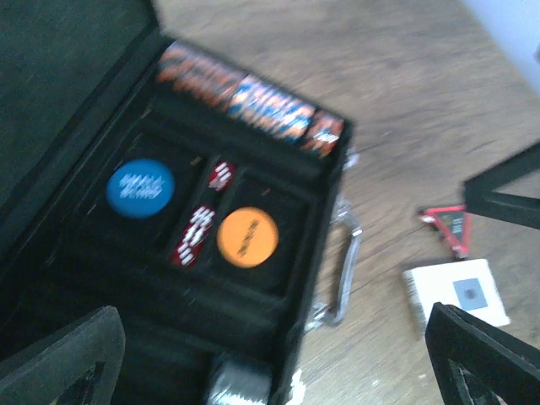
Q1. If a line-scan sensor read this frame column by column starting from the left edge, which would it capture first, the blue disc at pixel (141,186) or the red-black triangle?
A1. The blue disc

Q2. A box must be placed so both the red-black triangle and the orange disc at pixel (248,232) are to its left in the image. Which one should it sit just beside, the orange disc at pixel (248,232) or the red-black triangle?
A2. The red-black triangle

